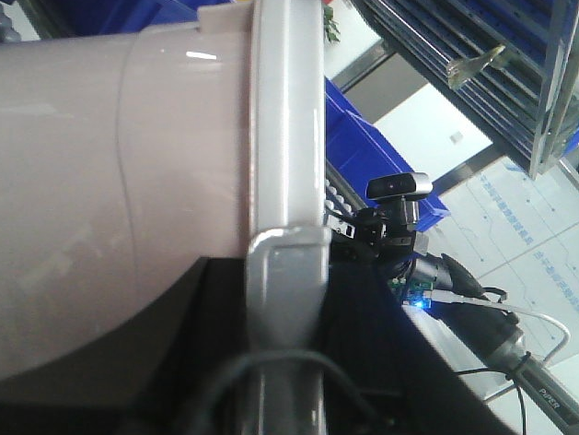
The estimated depth of the white bin at x=106, y=180 from the camera is 11 centimeters.
In the comparison between the point at x=177, y=90 and the point at x=124, y=361, the closer to the camera is the point at x=124, y=361.
The actual distance between the point at x=177, y=90 and the white bin at x=106, y=180 is close to 3 centimeters.
The photo places the point at x=154, y=178 at a depth of 11 centimeters.
The point at x=206, y=307 is at a depth of 9 centimeters.
The z-distance from the camera to the point at x=170, y=88 is 11 centimeters.
The camera is separated from the point at x=103, y=316 by 12 centimeters.
The distance between the lens and the point at x=46, y=58 is 12 centimeters.
